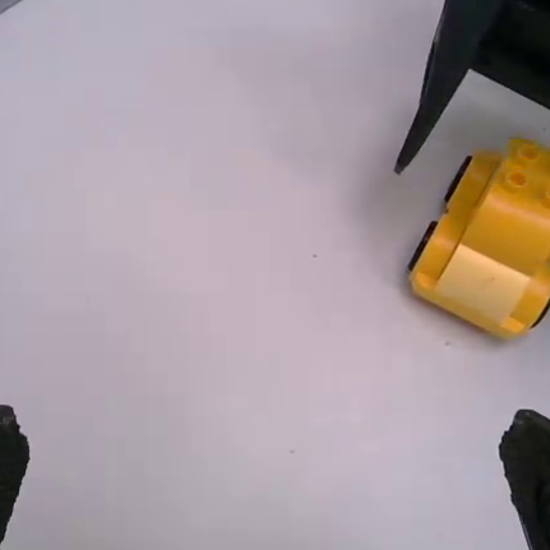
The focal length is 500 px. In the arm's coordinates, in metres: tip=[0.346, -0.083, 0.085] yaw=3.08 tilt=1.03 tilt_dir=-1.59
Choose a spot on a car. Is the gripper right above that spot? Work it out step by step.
Car: at (500, 234)
Where the gripper would land: (282, 508)
Gap right in the image ≈ 0.094 m
Gap up in the image ≈ 0.096 m
Image right, in the arm's axes = (cos(yaw), sin(yaw)) = (cos(3.08), sin(3.08)) = (-0.998, 0.062)
Image up, in the arm's axes = (-sin(yaw), cos(yaw)) = (-0.062, -0.998)
Move = gap right · image right + gap up · image up = 0.094 · (-0.998, 0.062) + 0.096 · (-0.062, -0.998) = (-0.100, -0.090) m
Target = tip + move = (0.346, -0.083) + (-0.100, -0.090) = (0.246, -0.173) m
Length of the move = √((-0.100)² + (-0.090)²) = 0.135 m
Lined up (within 0.02 m)? 0.135 ≥ 0.02, so no
